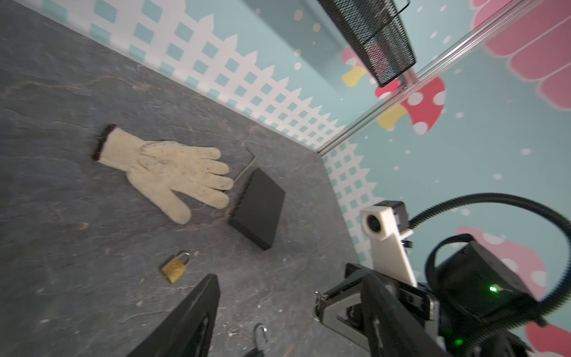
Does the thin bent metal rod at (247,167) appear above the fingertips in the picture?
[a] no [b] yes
[b] yes

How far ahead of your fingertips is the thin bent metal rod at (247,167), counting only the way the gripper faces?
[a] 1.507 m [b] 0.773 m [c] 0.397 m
[c] 0.397 m

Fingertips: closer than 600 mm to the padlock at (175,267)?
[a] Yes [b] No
[a] Yes

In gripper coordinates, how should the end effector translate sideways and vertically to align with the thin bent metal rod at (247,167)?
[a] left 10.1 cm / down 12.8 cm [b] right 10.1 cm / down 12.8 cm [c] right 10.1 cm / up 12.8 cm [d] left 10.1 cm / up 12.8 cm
[a] left 10.1 cm / down 12.8 cm

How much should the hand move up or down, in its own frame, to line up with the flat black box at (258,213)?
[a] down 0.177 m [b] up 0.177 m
[a] down 0.177 m

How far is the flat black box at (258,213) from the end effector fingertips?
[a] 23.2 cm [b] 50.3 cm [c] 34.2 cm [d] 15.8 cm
[c] 34.2 cm

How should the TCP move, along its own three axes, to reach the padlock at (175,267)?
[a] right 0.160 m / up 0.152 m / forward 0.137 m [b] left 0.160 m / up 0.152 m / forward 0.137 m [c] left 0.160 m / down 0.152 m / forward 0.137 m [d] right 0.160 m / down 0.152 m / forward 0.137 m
[c] left 0.160 m / down 0.152 m / forward 0.137 m

